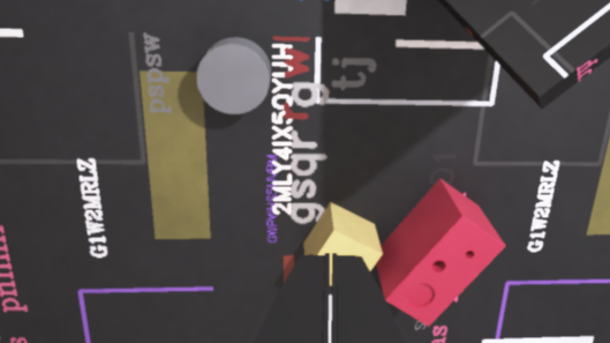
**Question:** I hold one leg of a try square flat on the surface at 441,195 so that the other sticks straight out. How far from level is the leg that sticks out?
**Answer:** approximately 0°

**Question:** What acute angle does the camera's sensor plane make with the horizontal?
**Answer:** approximately 25°

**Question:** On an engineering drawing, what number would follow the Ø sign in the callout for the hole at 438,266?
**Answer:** approximately 1.0 cm

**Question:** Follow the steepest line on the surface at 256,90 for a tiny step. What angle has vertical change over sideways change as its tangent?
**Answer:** approximately 0°

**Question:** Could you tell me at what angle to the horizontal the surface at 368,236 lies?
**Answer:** approximately 90°

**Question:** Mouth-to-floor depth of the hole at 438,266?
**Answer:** approximately 1.0 cm

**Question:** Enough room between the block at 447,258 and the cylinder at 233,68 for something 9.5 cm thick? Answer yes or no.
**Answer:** yes

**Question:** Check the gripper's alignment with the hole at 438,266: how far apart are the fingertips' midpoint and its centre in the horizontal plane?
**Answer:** approximately 14.8 cm

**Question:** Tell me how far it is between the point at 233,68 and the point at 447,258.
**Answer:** approximately 19.0 cm

